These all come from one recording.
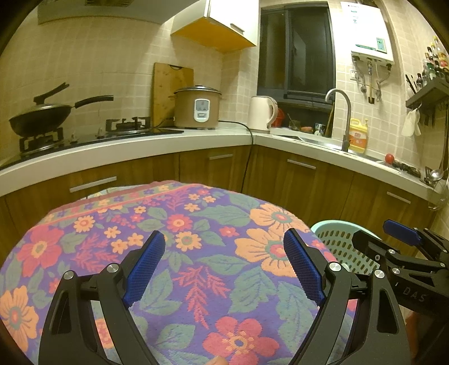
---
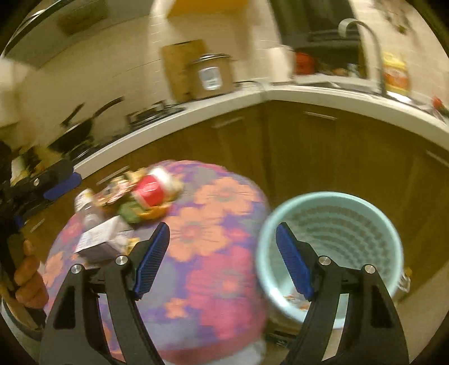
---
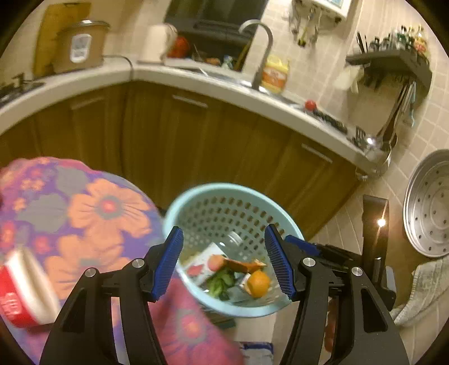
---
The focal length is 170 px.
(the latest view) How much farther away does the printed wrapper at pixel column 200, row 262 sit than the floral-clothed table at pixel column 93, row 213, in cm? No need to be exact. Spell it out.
Twenty-one centimetres.
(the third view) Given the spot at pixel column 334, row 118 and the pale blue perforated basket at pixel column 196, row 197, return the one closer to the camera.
The pale blue perforated basket at pixel column 196, row 197.
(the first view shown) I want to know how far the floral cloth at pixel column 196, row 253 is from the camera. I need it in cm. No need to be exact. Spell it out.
Twenty-two centimetres.
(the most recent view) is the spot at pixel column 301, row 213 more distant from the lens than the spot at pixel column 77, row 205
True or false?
True.
